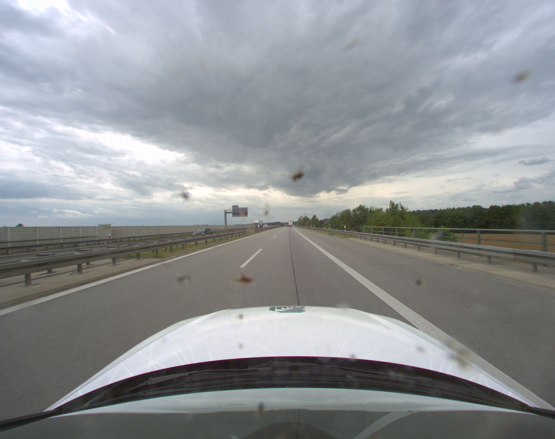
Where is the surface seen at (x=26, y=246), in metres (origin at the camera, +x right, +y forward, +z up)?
(-20.44, 18.59, -2.17)

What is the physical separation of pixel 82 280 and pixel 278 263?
580 cm

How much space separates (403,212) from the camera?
28.4 metres

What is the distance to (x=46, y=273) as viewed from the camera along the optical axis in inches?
277

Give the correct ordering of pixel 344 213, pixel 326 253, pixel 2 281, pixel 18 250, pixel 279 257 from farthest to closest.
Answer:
pixel 344 213
pixel 18 250
pixel 326 253
pixel 279 257
pixel 2 281

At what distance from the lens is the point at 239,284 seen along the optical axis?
18.4 ft

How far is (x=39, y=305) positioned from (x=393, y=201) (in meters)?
32.5

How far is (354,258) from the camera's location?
9.36 meters

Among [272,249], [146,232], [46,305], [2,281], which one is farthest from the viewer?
[146,232]

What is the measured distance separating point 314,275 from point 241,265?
120 inches

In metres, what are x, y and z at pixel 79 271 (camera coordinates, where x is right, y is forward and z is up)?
(-6.10, 6.97, -1.58)

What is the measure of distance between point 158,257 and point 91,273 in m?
3.32

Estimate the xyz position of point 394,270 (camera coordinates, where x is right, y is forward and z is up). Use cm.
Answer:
(381, 697, -161)

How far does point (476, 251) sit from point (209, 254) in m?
11.1

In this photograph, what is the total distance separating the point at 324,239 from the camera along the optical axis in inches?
864

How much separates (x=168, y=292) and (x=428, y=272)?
7294 mm

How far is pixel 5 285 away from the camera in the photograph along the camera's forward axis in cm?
553

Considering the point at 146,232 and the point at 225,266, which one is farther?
the point at 146,232

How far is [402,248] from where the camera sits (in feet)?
40.0

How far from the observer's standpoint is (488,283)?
523cm

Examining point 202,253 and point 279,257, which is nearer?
point 279,257

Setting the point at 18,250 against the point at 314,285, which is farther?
the point at 18,250

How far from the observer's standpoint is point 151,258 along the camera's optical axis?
9722mm
